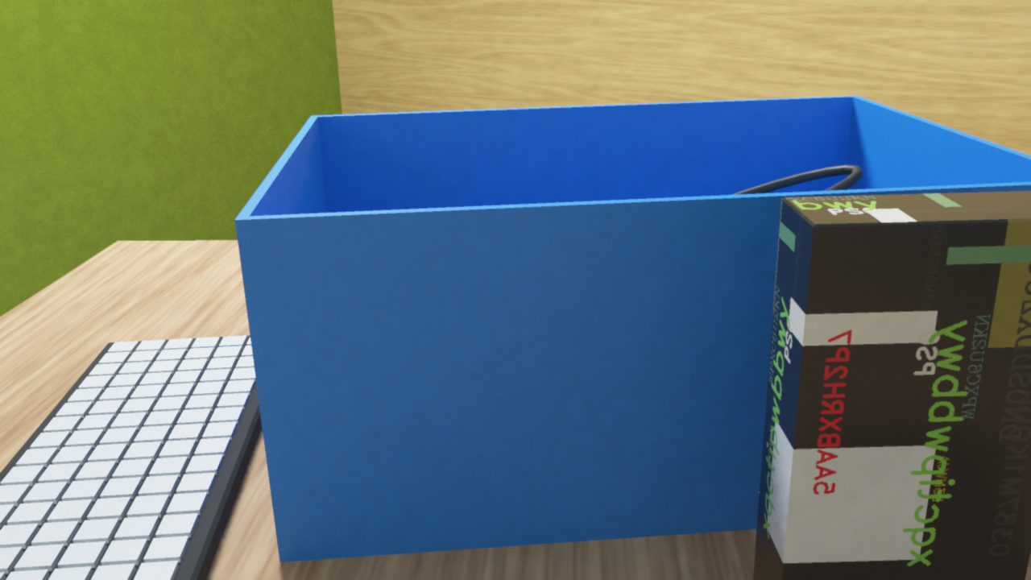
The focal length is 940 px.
Compute the depth of the keyboard at 134,466 in camera coordinates. Measure in cm. Roughly is fine. Leave out the unit. -> 50
Camera distance of pixel 430,42 in cm? Roughly is fine. Leave out the unit. -> 383
Work out how far pixel 553,160 is from the camera's viewpoint. Measure in cm. Roughly is fine. Leave out the unit. -> 65
